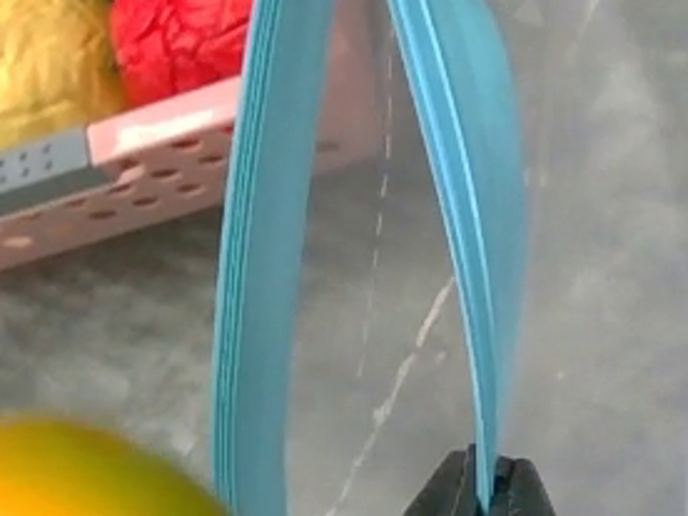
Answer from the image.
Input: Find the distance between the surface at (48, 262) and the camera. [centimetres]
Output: 38
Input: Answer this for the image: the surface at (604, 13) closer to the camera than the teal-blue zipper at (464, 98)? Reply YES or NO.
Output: NO
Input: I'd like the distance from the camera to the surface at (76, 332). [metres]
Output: 0.37
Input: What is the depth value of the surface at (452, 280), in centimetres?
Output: 33
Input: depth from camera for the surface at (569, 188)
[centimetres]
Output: 32
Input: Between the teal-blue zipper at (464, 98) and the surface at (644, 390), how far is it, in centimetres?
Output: 19
